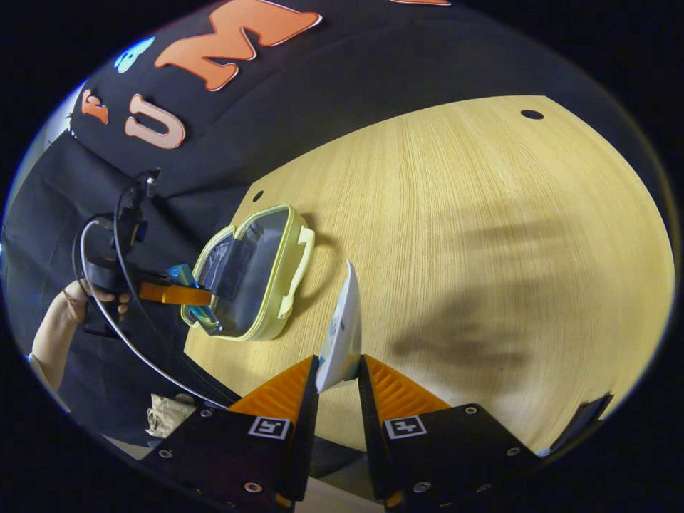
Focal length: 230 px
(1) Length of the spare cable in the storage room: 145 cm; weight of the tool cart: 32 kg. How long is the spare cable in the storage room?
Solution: 145 cm
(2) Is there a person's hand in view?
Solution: Yes, on the left.
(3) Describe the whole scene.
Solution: A gripper with orange fingers holds a thin, pale item over a light wood-grain table. An open yellow-green case with a dark interior sits on the table to the left, and a hand holds a second device with an orange finger reaching toward it. Behind the table is a dark covering with large orange letters on it.
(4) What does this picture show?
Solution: It shows a gripper holding a thin pale item above a wooden table, with an open yellow-green case nearby and a second hand-held device reaching into the case.
(5) Report the point-to-point distance between pixel (303, 237) and the suitcase at pixel (294, 268). [metres] No need to be exact. Digits only.
Solution: 0.06
(6) Which lies at a shorter distance from the camera: pixel (443, 206) or the suitcase at pixel (294, 268)?
Solution: pixel (443, 206)
